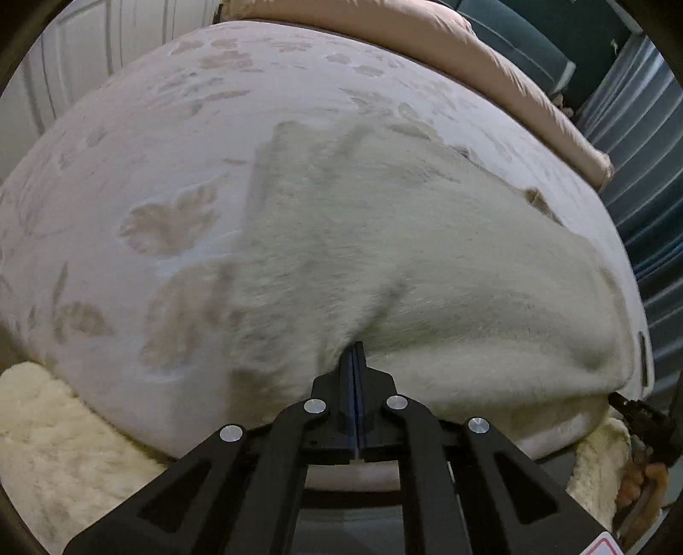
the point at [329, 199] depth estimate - 17.0 centimeters.
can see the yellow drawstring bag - No.
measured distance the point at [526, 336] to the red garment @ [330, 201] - No red garment in this image.
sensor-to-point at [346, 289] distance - 14.4 centimeters.
